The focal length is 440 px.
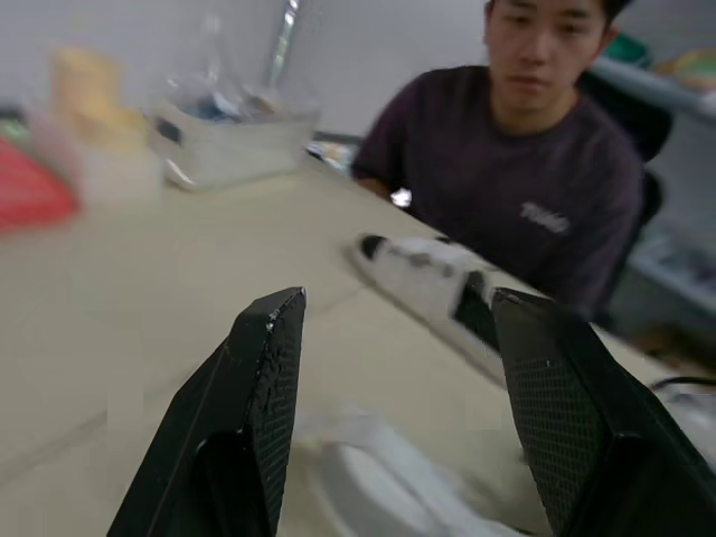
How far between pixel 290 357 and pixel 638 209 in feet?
2.682

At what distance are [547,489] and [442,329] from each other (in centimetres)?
40.0

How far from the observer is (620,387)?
6.3 centimetres

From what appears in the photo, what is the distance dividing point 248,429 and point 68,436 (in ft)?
0.806

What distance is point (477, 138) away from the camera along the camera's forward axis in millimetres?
800

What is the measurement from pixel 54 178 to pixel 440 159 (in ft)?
2.019

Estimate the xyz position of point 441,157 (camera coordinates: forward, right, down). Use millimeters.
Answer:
(832, 156, -208)

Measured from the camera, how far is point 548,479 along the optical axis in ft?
0.240

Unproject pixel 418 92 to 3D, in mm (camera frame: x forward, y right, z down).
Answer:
(845, 116, -337)

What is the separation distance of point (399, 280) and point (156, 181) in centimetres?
28.3

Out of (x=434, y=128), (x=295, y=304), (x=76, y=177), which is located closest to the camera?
(x=295, y=304)

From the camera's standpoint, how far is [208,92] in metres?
0.521

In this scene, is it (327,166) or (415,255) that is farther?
(327,166)

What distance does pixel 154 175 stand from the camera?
0.467m

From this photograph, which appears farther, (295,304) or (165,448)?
(295,304)

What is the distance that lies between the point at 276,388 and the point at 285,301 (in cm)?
1.9

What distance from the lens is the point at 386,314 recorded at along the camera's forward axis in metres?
0.470

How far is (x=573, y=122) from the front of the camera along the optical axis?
2.416 ft

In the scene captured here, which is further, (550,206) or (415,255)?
(550,206)

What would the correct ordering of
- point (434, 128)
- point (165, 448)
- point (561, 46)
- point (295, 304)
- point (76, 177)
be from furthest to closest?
point (434, 128) > point (561, 46) > point (76, 177) > point (295, 304) > point (165, 448)

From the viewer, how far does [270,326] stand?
7.6cm

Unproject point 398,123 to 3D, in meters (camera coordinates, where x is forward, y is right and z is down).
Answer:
(0.867, 0.079, -0.283)

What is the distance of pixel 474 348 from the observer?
45.0 centimetres
